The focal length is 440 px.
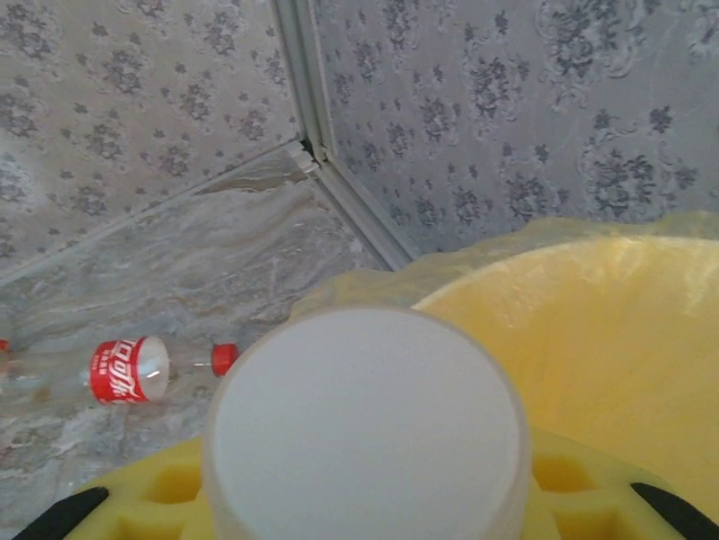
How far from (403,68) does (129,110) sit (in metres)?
0.324

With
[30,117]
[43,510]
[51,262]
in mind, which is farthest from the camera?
[51,262]

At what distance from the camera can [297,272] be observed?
20.08 inches

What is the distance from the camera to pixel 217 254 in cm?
53.3

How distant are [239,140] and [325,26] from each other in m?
0.199

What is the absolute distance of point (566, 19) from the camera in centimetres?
23.3

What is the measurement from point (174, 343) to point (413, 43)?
1.184ft

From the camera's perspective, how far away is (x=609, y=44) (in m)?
0.219

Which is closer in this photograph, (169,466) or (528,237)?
(169,466)

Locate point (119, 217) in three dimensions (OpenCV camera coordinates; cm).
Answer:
(-32.4, -7.1, 58.4)

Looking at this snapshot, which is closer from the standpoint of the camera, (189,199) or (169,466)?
(169,466)

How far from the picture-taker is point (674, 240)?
14.6 cm

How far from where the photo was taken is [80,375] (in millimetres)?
460

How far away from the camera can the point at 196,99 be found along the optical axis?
0.535 metres

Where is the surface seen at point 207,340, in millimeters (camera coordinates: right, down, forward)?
(-166, 75, 473)

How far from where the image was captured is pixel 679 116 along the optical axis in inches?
8.14

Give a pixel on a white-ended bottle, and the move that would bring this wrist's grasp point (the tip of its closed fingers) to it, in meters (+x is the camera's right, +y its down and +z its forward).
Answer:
(365,422), offset (0.000, -0.015, -0.034)

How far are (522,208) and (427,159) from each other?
0.128 metres
